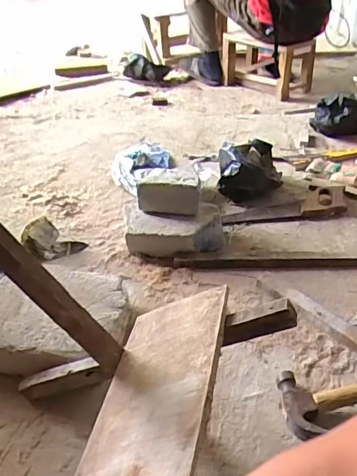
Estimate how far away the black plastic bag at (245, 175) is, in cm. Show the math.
Edges: (217, 182), (282, 182)
True size ≈ 16.6 cm
Size in the image = 282 - 217 = 65 px
Focal length ≈ 480 px
Depth = focal length × true size / size in the image = 480 × 16.6 / 65 = 122.6 cm
